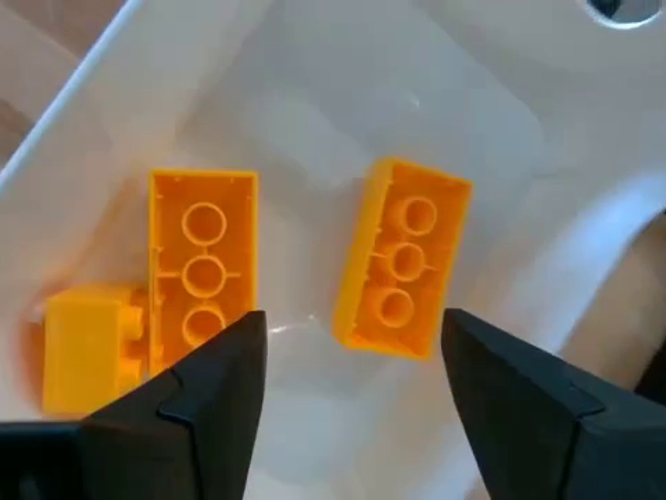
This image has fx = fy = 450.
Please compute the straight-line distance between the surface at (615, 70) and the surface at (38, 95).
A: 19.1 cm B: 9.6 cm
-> A
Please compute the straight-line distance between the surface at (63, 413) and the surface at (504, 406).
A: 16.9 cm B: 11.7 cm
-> B
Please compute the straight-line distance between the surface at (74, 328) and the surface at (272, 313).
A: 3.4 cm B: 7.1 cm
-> B
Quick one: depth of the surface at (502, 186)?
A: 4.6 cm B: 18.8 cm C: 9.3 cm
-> B
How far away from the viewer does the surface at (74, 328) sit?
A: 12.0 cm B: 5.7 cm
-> A
